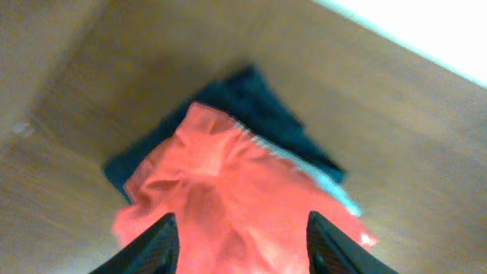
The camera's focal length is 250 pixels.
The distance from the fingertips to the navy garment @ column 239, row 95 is 11.5 in.
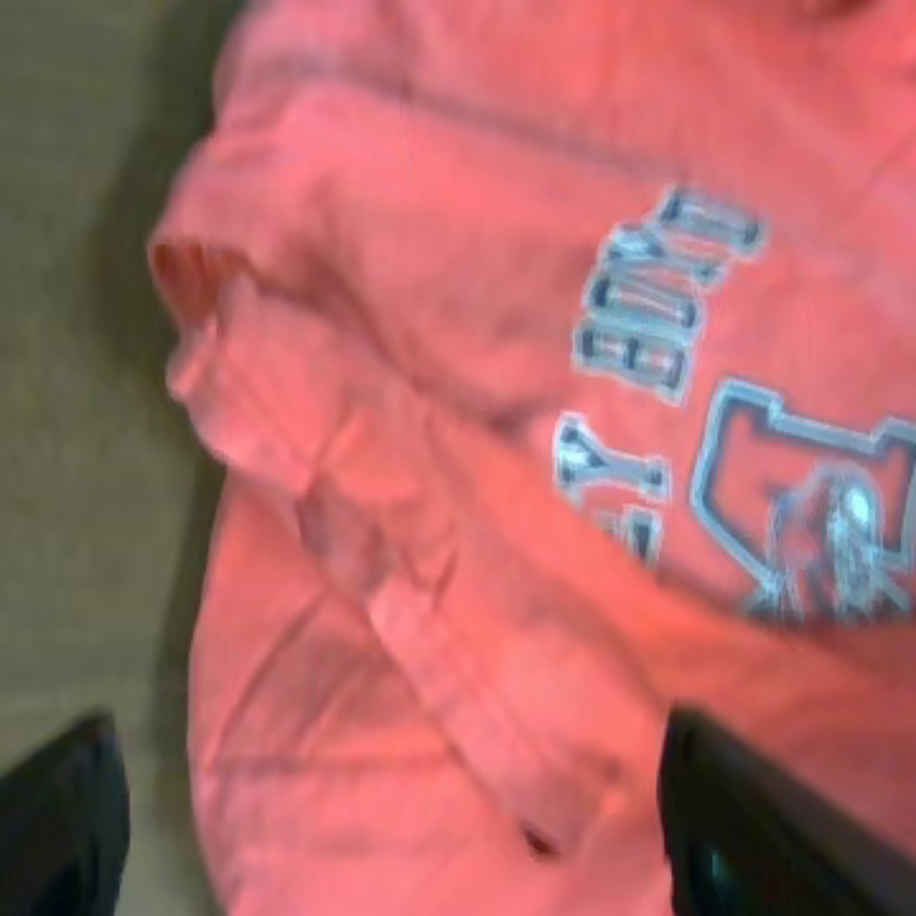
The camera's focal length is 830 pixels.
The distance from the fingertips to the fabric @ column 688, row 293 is 9.5 in.
